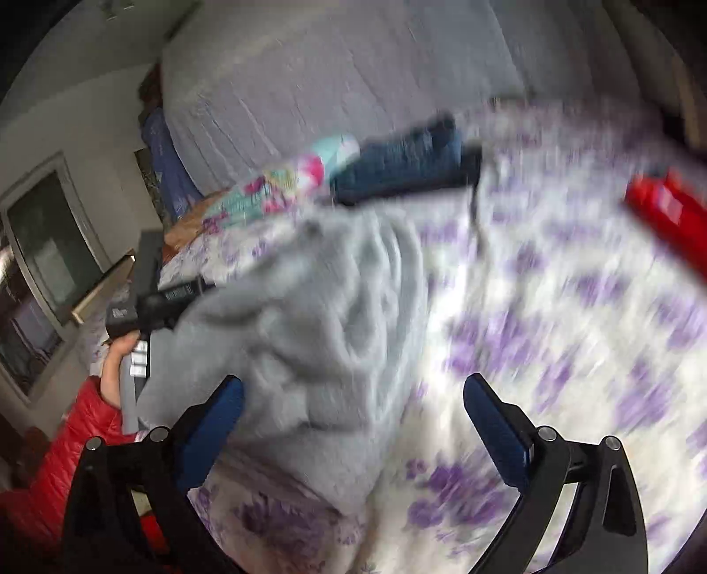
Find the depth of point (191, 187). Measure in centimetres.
roughly 125.1 cm
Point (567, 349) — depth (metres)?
roughly 0.124 m
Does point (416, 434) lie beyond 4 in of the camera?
yep
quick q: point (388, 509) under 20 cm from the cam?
yep
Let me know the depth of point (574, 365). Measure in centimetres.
roughly 11.5 cm
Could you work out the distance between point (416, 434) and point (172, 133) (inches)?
roughly 61.7 in
